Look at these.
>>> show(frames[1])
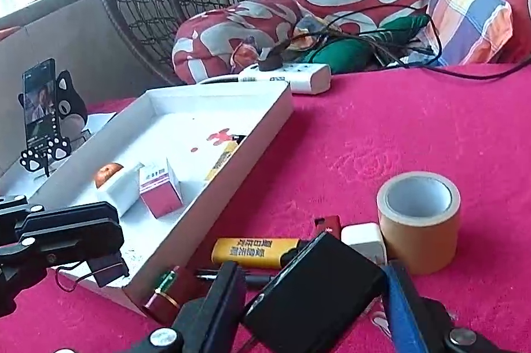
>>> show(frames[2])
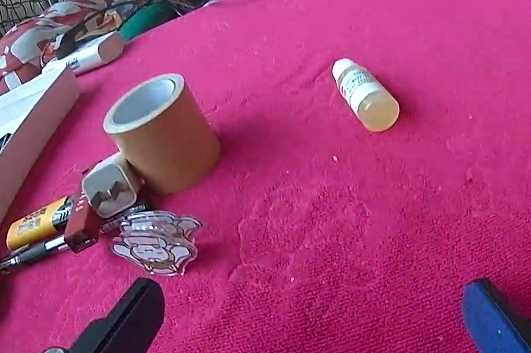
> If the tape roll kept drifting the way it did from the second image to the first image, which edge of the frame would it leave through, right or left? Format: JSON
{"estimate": "right"}
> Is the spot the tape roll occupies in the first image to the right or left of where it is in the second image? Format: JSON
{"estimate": "right"}
